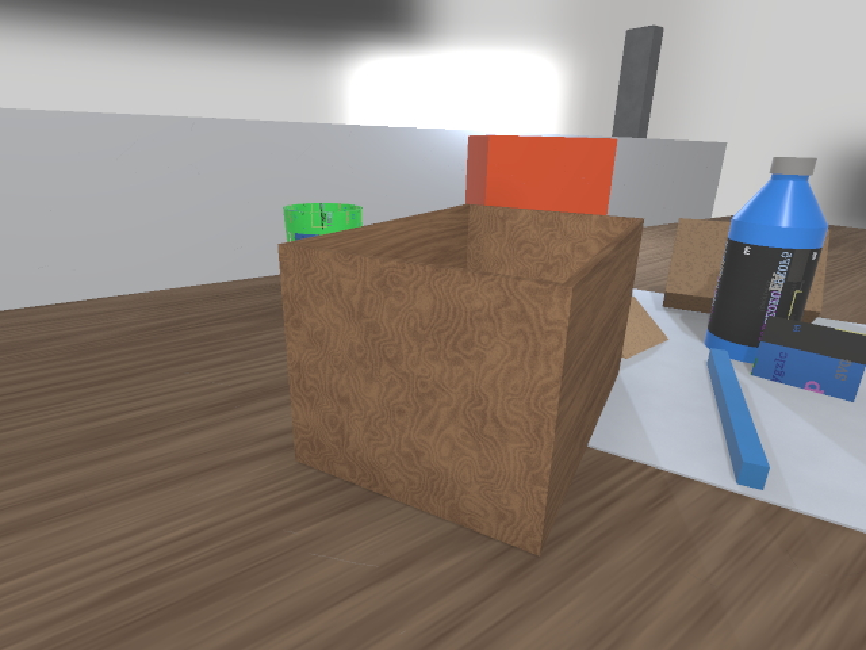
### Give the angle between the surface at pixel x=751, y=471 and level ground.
~89°

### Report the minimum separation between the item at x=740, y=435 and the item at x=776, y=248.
~2.3 centimetres

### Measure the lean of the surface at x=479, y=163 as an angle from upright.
~0°

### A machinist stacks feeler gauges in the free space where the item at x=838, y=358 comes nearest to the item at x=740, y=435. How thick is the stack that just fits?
~1.9 centimetres

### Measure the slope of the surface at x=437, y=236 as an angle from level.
~90°

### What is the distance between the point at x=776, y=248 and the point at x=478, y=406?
~33.2 centimetres

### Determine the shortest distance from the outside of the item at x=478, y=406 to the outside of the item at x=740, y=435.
~6.9 centimetres

